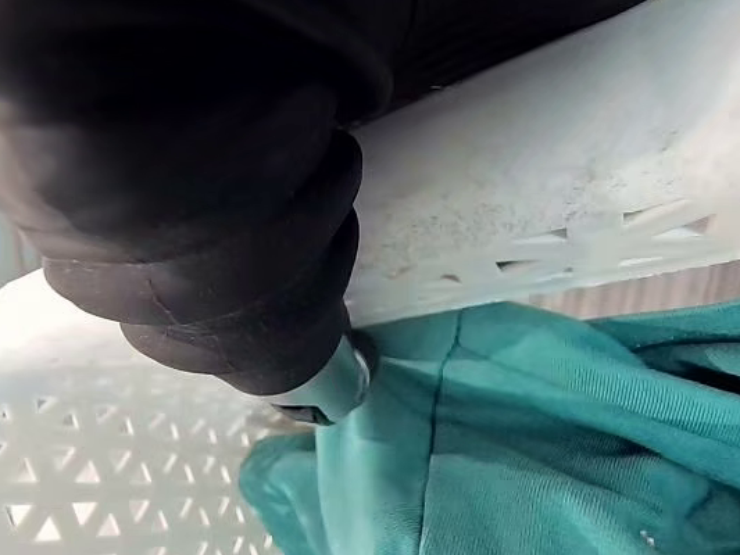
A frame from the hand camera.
The camera sees pixel x=472, y=58 at a depth of three inches.
Seen from the camera, pixel x=485, y=426 lies at a depth of five inches.
Pixel x=586, y=390 appears at a camera distance of four inches.
Looking through the camera, pixel x=414, y=250 is about three inches away.
Comparing how far pixel x=404, y=280 and pixel x=428, y=404 are from the camera, the nearer is pixel x=404, y=280.
Along the camera's viewing axis, pixel x=404, y=525 is four inches out.
Pixel x=428, y=404 lies at a distance from pixel x=414, y=250 of about two inches.
